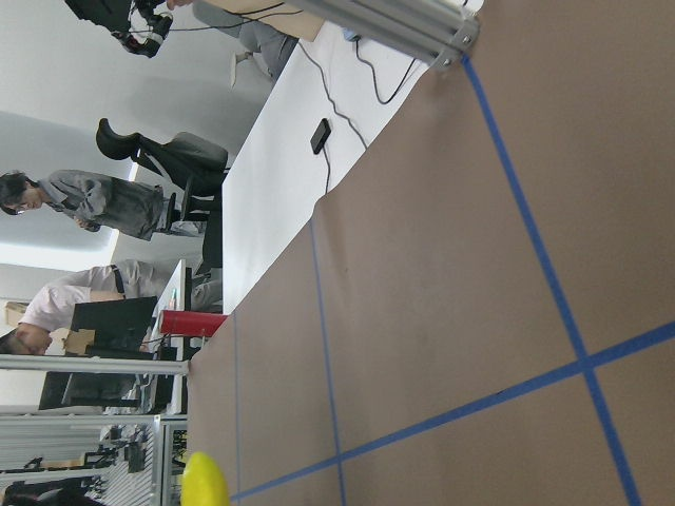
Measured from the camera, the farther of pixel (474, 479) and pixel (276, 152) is pixel (276, 152).
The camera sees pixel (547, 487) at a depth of 40.2 cm.
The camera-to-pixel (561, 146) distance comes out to 43.7 cm.
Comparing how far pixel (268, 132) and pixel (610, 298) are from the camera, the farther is pixel (268, 132).
